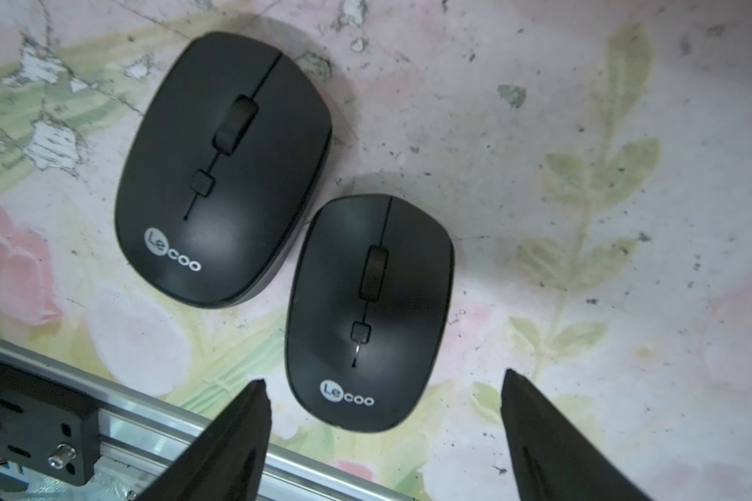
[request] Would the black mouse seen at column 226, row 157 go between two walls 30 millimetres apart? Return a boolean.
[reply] false
